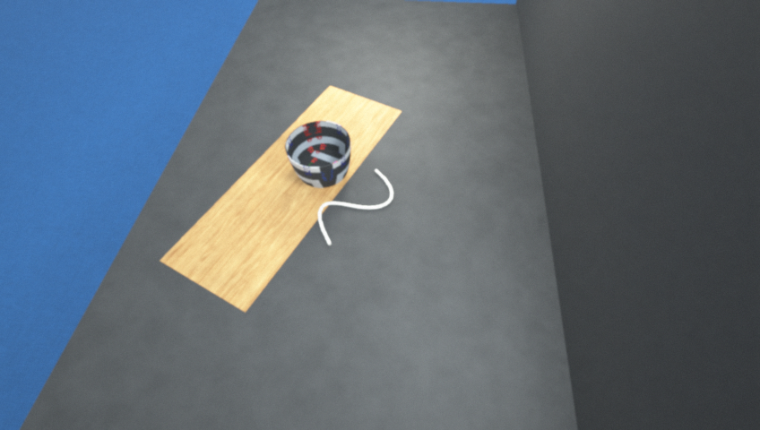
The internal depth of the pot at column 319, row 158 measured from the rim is 8.1 cm.
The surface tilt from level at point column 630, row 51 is 90 deg.
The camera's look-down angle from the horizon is 55 deg.
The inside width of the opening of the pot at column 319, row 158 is 14.2 cm.
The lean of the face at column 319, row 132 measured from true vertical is 6 deg.
